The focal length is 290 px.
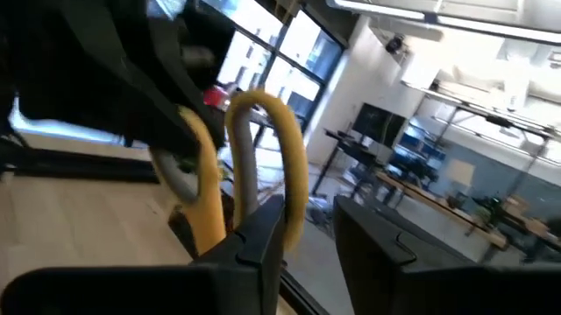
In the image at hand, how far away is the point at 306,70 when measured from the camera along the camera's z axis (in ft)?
15.218

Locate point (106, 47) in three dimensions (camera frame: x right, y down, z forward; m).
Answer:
(-0.080, -0.049, 0.125)

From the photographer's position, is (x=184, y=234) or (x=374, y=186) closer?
(x=184, y=234)

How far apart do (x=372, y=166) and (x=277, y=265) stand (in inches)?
131.22

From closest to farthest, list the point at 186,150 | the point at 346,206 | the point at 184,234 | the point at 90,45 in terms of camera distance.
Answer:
the point at 346,206 < the point at 90,45 < the point at 186,150 < the point at 184,234

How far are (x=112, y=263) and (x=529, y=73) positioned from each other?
483.8 cm

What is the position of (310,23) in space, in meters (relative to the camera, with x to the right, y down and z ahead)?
(0.364, -2.044, 4.302)

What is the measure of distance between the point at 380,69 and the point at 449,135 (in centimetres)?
165.1

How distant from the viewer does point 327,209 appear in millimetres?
3529

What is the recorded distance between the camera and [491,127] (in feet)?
13.940

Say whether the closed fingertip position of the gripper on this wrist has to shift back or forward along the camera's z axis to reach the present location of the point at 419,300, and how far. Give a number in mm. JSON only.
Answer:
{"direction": "back", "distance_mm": 58}

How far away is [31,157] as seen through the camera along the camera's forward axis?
0.479 m

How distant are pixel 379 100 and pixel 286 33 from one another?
2.238 m

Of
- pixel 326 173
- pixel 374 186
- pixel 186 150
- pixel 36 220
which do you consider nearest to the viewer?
pixel 186 150

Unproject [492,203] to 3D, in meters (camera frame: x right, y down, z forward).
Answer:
(2.104, 0.467, 2.895)

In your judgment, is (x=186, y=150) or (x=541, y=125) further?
(x=541, y=125)

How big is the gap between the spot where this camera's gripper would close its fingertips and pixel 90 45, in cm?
11.4

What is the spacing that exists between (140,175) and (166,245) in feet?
0.702

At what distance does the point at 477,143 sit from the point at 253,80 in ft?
11.556

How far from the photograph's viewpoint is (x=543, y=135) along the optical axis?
13.073 ft

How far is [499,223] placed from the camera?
9.655ft

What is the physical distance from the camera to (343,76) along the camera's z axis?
497.7cm

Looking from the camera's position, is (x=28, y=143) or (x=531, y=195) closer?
(x=28, y=143)

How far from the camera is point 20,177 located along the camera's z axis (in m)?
0.453

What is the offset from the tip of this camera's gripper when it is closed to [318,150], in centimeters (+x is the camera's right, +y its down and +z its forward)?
(59.3, -15.1, 528.9)

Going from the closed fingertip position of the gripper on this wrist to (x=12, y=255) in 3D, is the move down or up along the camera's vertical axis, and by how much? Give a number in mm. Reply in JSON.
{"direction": "down", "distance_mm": 94}

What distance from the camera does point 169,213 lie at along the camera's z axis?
1.813 ft
